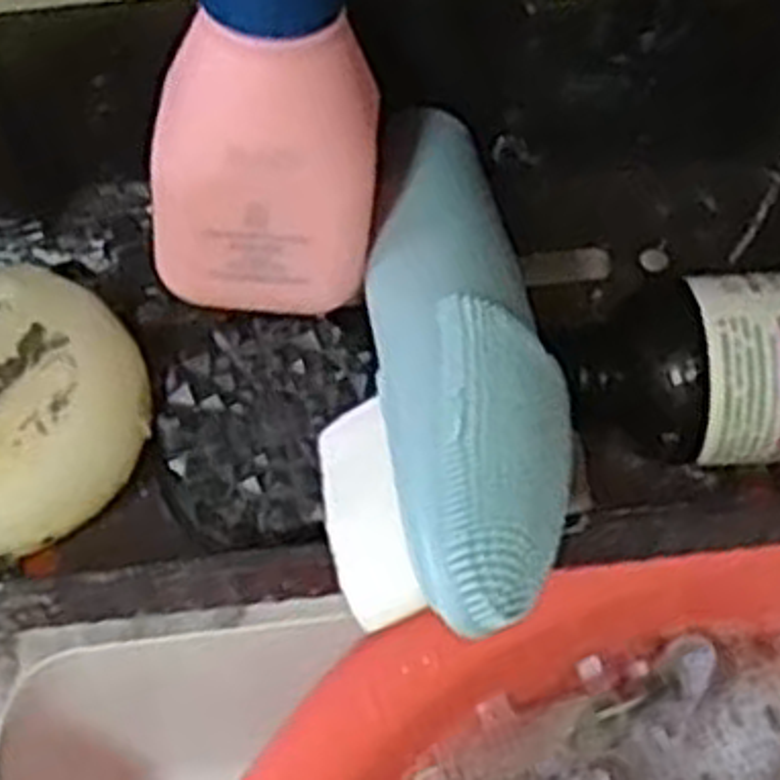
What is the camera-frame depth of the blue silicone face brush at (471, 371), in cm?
26.6
